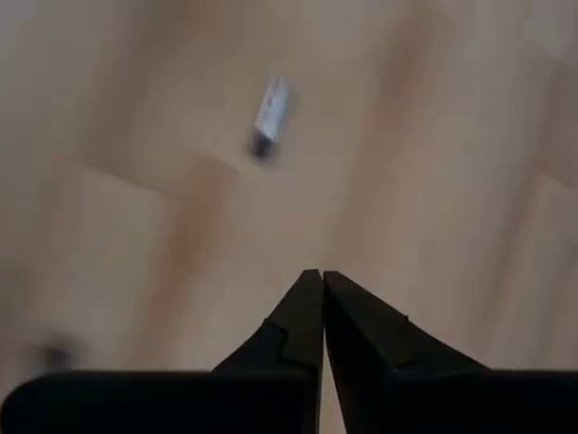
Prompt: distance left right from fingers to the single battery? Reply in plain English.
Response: Centering the tool tip on the single battery calls for a sideways translation of 0.7 inches left.

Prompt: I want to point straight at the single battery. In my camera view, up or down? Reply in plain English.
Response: In image space, the end effector points at the single battery after moving up.

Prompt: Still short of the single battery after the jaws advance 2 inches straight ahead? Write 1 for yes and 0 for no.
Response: 1

